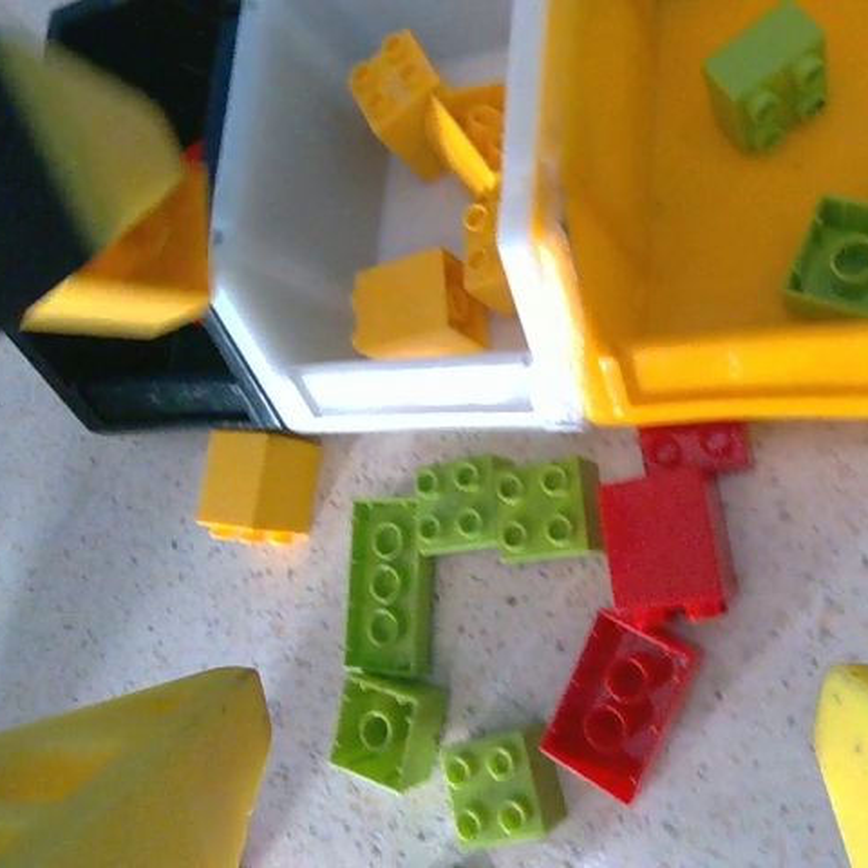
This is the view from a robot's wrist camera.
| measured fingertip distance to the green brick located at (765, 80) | 20 centimeters. |
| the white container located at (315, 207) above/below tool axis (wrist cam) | Up 3 centimeters. |
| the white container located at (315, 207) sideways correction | Left 8 centimeters. |
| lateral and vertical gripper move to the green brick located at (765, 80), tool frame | Right 7 centimeters, up 8 centimeters. |
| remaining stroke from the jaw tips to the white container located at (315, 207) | 21 centimeters. |
